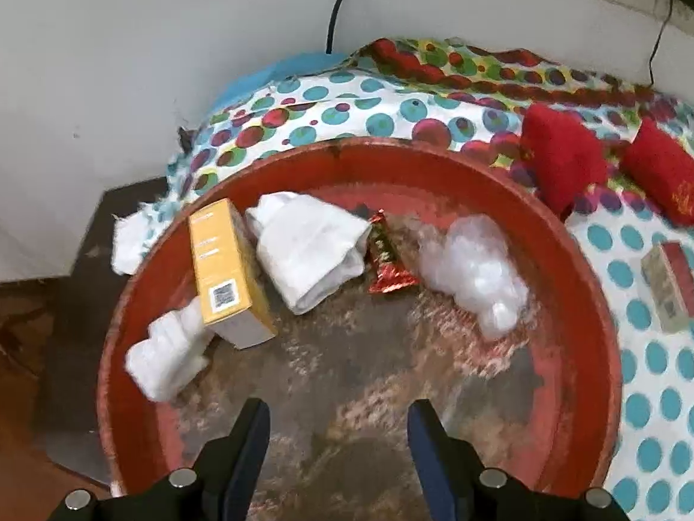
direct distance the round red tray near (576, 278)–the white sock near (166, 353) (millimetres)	253
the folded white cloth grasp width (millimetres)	63
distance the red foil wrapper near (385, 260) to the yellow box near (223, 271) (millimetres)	99
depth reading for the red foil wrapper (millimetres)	227
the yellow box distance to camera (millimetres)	208
